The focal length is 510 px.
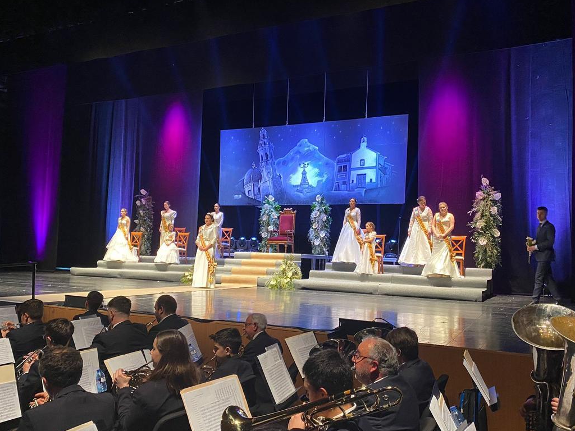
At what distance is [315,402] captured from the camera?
1.74 m

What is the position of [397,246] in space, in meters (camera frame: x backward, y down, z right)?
(-12.75, 0.78, 2.74)

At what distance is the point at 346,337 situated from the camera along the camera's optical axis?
378 centimetres

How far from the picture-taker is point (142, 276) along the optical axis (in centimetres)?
1192

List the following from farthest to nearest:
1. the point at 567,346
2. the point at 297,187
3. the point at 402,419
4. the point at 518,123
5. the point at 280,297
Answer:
the point at 297,187 → the point at 518,123 → the point at 280,297 → the point at 402,419 → the point at 567,346

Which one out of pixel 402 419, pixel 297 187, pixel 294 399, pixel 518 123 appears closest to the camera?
pixel 402 419

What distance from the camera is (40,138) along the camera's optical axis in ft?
45.5

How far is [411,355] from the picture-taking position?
2716mm

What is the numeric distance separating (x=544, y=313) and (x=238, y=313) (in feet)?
14.8

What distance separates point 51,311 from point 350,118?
9571 millimetres

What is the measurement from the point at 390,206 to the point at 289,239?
8.93 feet

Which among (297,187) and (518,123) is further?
(297,187)

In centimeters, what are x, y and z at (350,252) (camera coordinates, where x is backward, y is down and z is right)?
(-1083, 79, 133)

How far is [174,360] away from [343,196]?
35.5 ft

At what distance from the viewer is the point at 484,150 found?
1039cm

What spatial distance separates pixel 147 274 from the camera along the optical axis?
11.9m

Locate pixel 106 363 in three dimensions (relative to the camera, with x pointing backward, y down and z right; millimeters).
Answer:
(-2739, 792, -969)

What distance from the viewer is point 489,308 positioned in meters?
7.42

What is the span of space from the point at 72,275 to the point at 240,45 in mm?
6704

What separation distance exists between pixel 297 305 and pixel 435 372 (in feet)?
12.6

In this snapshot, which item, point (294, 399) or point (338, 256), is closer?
point (294, 399)

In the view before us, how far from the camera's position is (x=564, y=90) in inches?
380
